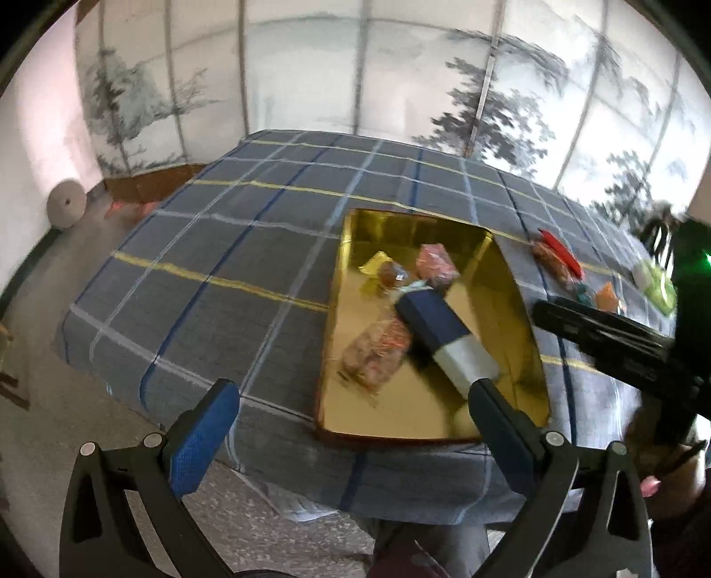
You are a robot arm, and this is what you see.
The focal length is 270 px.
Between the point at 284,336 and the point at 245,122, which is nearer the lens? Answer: point at 284,336
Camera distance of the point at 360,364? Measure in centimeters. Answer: 20.7
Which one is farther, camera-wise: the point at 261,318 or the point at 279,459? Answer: point at 261,318
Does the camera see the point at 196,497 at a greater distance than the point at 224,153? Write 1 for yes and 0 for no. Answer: 0
